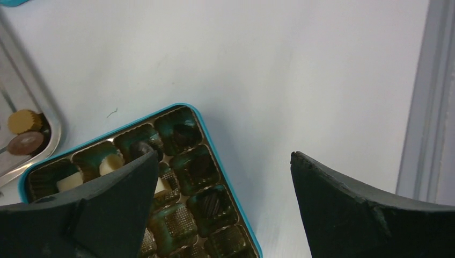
When the round brown disc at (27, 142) is dragged toward the photo's centre, which side of it trails, right or left?
left

In a sideways sweep starting at the far right edge of the camera view, does the gripper line up with the round brown disc before or after its current spot?
after

